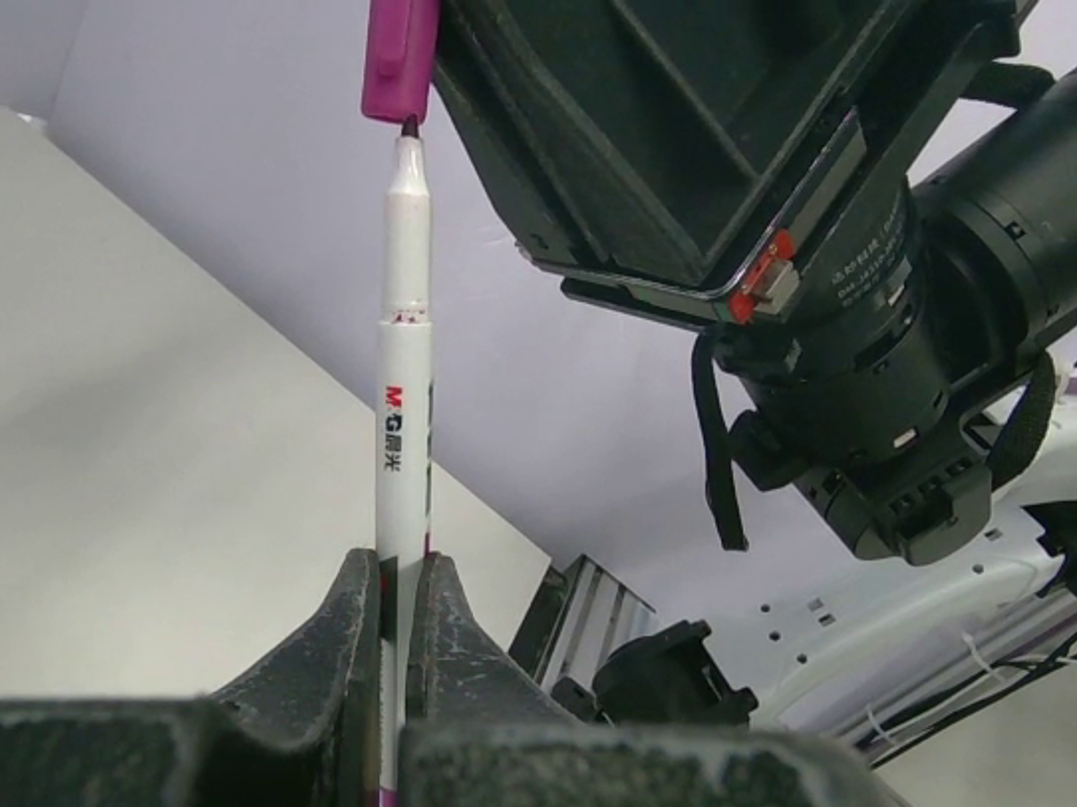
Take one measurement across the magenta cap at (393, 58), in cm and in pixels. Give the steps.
Physical span ~ 1.0 cm
Endpoints: (366, 56), (431, 63)
Span in the image = sqrt((431 - 366)**2 + (63 - 56)**2) = 65 px
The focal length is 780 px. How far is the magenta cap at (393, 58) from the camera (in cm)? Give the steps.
Distance from the camera = focal length * physical span / span in the image = 780 * 1.0 / 65 = 12.0 cm
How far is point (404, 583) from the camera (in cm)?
14.0
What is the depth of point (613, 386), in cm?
69.9
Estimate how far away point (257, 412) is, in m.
0.642
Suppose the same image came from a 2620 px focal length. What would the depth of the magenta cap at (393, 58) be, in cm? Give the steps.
Distance from the camera = focal length * physical span / span in the image = 2620 * 1.0 / 65 = 40.3 cm
